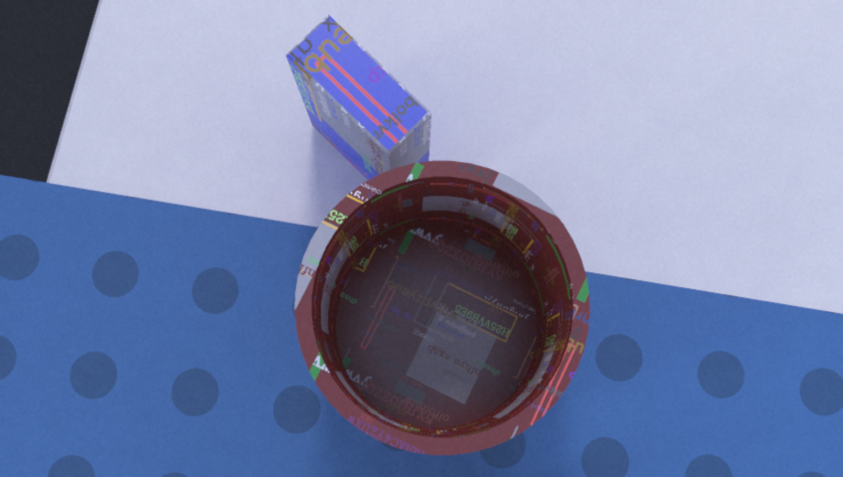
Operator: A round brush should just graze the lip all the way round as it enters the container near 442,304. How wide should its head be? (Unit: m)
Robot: ~0.075 metres.
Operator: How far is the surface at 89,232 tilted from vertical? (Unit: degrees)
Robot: ~90°.
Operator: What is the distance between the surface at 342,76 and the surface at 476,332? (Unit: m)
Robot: ~0.116 metres.
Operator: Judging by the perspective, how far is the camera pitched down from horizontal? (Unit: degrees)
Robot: ~81°.
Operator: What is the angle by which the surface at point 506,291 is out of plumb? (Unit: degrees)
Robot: ~90°.
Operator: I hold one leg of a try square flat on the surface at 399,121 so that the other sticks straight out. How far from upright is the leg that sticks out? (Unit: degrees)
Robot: ~0°.
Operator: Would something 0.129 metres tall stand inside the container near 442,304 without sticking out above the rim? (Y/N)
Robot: N.
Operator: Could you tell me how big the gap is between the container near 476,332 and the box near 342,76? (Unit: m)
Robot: ~0.006 metres.
